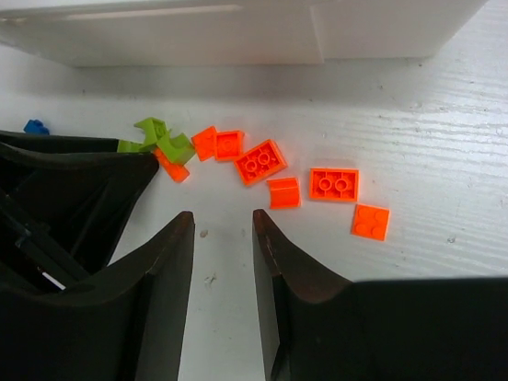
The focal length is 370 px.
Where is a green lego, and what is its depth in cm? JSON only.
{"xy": [179, 150], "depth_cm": 21.4}
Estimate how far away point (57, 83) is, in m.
0.261
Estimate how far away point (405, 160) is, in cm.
18.1
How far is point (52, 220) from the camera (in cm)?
15.8
